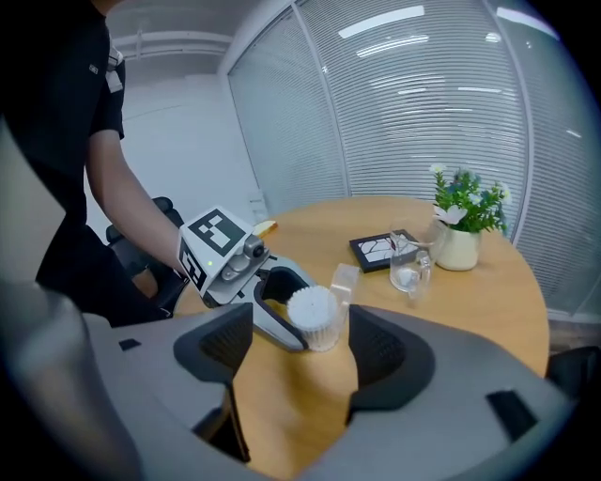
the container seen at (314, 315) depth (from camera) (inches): 5.3
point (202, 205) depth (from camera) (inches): 51.1
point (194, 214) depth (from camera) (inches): 49.8
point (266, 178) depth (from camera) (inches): 58.3
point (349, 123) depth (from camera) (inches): 28.3
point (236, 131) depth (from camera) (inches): 51.9
